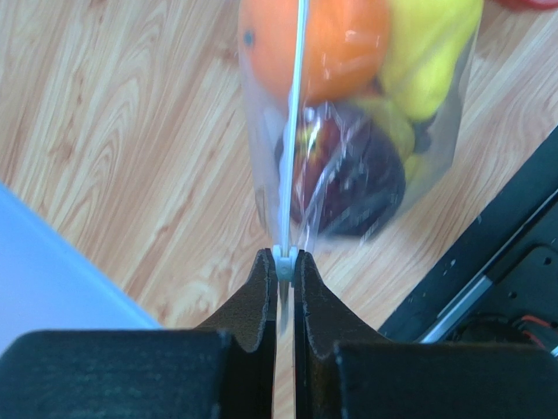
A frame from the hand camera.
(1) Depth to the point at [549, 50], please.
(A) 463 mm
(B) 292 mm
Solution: (B) 292 mm
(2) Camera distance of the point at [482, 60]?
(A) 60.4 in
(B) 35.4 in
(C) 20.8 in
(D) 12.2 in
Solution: (D) 12.2 in
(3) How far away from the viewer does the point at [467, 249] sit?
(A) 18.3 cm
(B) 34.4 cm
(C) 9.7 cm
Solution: (B) 34.4 cm
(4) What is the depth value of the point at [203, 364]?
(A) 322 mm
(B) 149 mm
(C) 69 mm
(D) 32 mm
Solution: (D) 32 mm
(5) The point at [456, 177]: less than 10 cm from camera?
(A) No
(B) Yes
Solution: (A) No
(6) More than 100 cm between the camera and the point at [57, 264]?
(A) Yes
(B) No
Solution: (B) No
